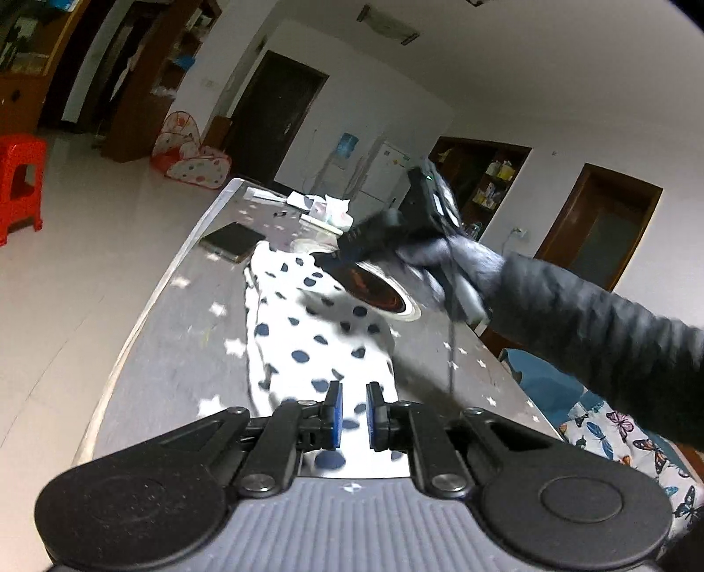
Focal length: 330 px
the dark padded sleeve at <594, 317>-point <386, 162> closer to camera = dark padded sleeve at <594, 317>
the grey star-patterned table at <176, 352> depth (from camera) (centimeters) = 26
camera range to point <119, 205> (centimeters) = 186
